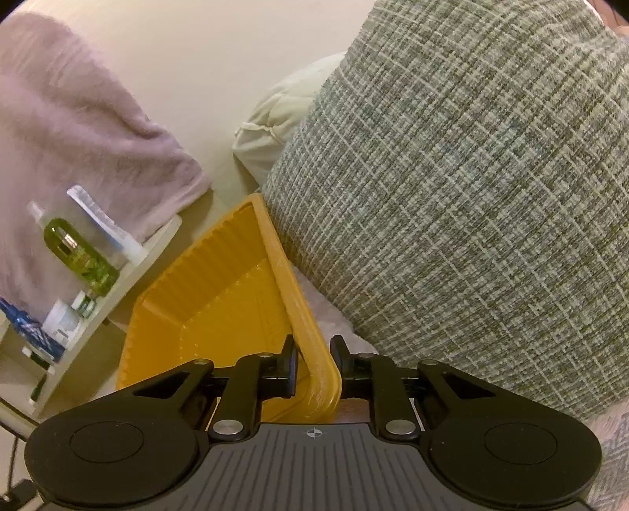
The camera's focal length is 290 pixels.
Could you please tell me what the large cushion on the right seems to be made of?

It seems to be made of woven fabric.

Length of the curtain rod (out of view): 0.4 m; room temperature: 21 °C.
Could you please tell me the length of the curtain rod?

0.4 m

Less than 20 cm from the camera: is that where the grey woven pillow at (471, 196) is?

yes

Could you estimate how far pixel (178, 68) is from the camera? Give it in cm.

about 31.2 cm

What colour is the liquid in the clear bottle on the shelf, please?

The liquid looks green.

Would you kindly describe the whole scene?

A gripper reaches toward an open plastic tray lying beside a large patterned cushion. To the left, a small shelf holds a bottle, a tube and some other containers, with a soft cloth behind it. The view is tilted, and a pale wall fills the background.

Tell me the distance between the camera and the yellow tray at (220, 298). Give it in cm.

about 31.1 cm

